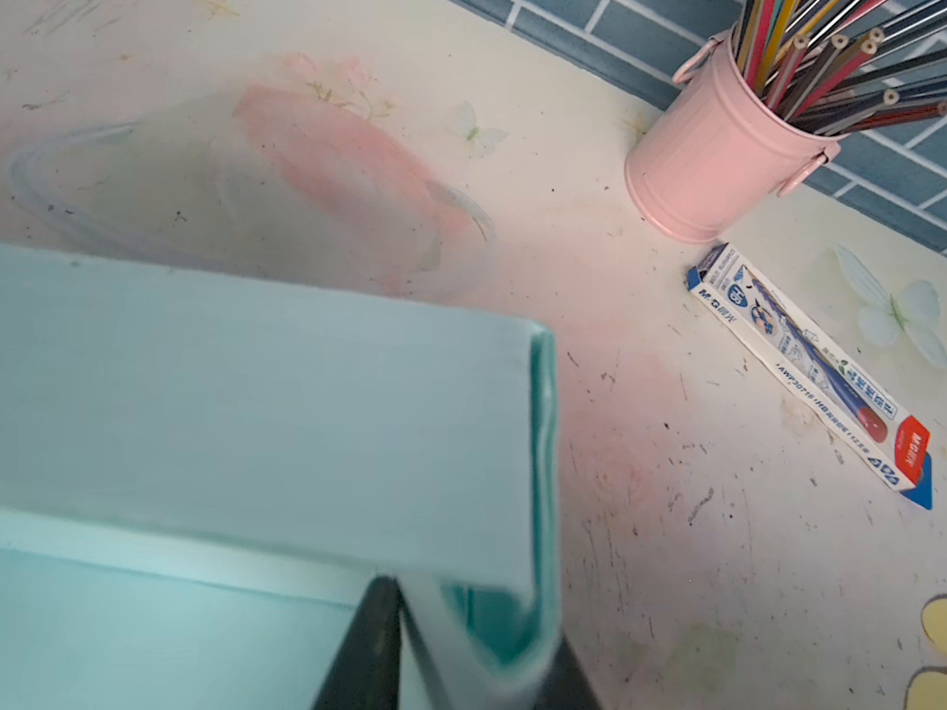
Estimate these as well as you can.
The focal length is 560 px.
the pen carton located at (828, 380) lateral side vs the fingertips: right
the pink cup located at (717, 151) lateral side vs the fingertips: right
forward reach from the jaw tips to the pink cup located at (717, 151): 12 in
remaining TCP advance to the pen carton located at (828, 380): 10 in
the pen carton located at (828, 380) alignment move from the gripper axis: right: 10 in, down: 6 in
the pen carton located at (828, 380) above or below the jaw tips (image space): above
